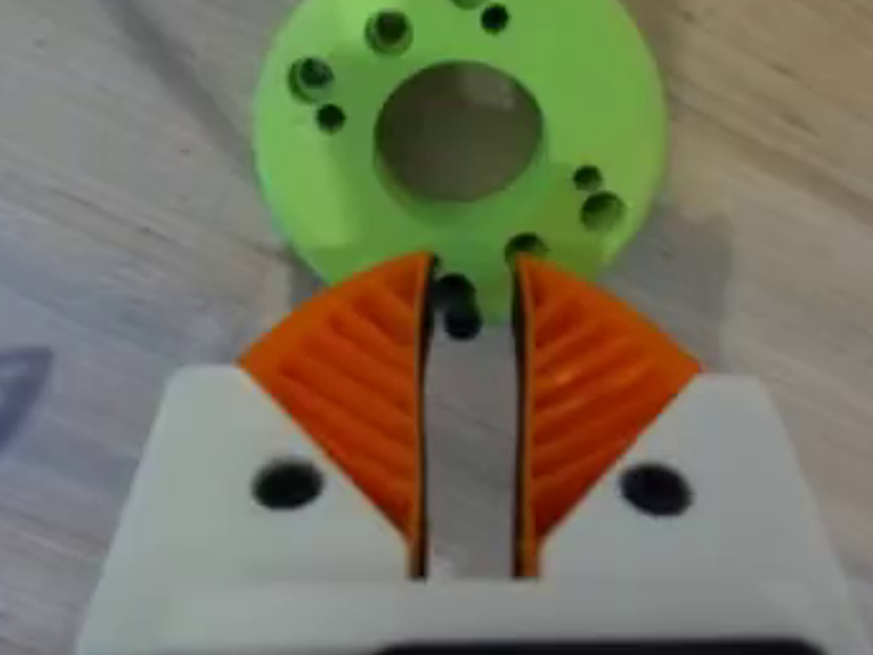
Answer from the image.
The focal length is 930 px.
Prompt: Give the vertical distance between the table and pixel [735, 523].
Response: 5.0 inches

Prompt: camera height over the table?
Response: 8.3 inches

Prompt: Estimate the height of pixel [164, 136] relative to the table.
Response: 0.0 inches

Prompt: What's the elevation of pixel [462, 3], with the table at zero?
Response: 0.7 inches

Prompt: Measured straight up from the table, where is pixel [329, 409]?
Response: 4.1 inches

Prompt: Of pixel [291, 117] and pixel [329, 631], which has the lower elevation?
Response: Pixel [291, 117]

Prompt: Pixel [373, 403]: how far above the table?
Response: 4.1 inches

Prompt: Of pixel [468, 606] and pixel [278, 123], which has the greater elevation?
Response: Pixel [468, 606]

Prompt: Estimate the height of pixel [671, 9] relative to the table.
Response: 0.0 inches

